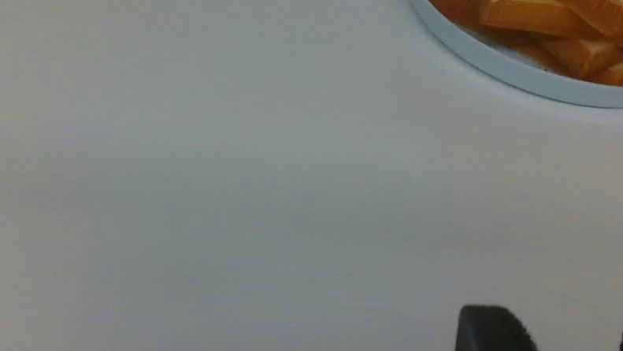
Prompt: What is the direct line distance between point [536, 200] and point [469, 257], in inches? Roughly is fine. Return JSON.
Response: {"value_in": 2}

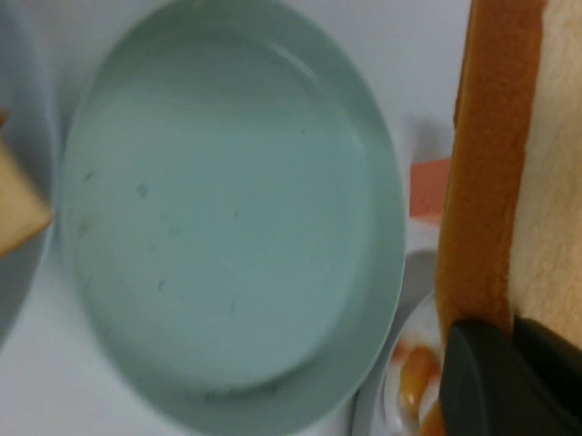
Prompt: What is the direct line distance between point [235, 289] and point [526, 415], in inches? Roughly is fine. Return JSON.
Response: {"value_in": 7}

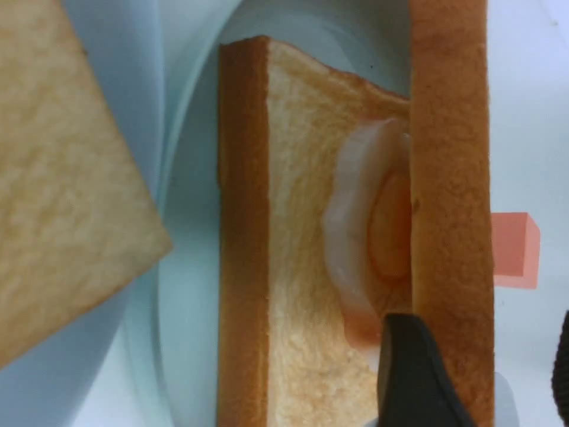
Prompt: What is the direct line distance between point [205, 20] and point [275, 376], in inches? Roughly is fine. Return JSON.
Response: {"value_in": 4}

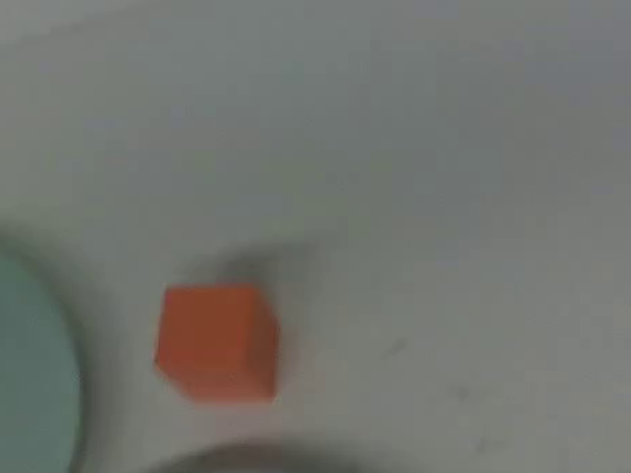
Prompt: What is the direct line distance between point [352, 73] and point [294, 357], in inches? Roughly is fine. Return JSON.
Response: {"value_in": 5}

